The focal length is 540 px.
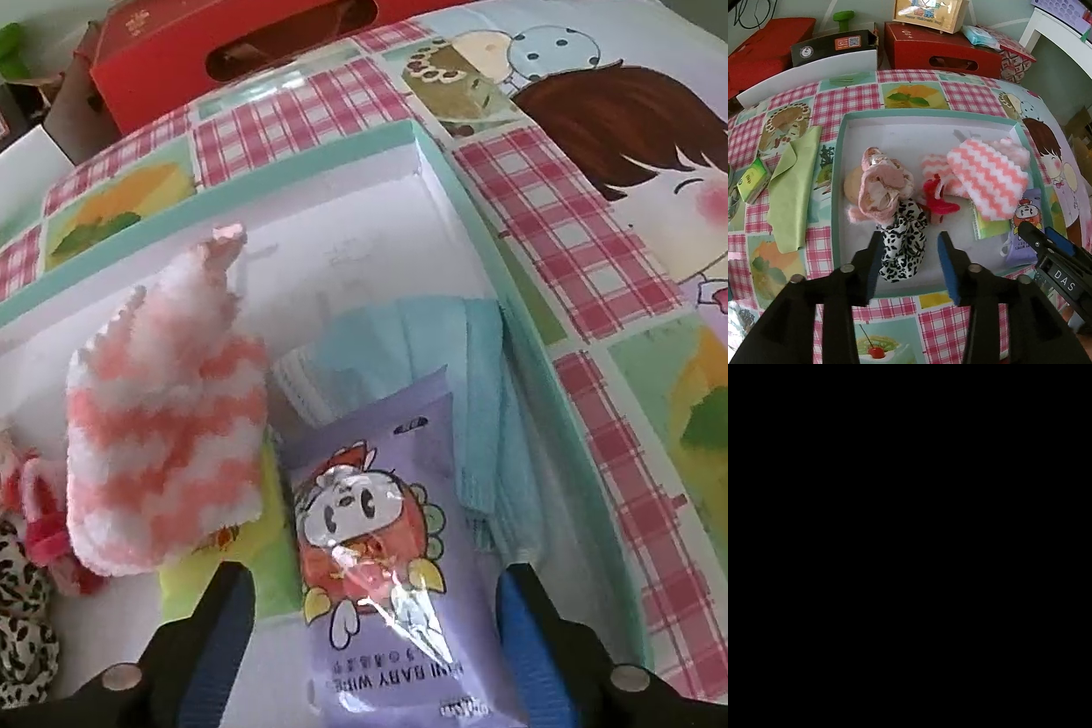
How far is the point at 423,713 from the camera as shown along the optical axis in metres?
0.107

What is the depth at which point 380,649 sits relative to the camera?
0.117 metres

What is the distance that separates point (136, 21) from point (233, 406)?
0.466 m

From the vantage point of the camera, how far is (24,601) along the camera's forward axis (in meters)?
0.157

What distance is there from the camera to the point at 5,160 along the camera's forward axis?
1.170ft

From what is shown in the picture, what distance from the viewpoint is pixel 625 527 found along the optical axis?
0.143 meters

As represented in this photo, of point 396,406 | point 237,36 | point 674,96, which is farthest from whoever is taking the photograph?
point 237,36

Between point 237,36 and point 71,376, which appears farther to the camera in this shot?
point 237,36

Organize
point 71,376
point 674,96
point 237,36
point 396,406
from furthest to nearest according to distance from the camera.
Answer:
point 237,36 → point 674,96 → point 396,406 → point 71,376

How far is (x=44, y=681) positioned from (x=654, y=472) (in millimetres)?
225

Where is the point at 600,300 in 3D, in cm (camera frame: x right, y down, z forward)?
(8.6, -2.5, 18.4)

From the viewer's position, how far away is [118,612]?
0.169 m

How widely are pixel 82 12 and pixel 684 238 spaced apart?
2.283 ft

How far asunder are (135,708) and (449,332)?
13.3 centimetres

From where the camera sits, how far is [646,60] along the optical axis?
0.243 metres

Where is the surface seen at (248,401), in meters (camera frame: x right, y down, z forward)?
(-0.031, 0.010, 0.146)

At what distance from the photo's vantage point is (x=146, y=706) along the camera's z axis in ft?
0.215

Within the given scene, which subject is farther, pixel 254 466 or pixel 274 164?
pixel 274 164

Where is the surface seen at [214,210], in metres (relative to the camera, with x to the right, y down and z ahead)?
(-0.068, -0.072, 0.236)

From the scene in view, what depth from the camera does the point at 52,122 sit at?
1.200ft

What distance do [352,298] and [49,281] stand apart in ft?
0.521

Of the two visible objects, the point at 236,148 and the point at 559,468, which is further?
the point at 236,148

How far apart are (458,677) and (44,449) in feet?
0.683
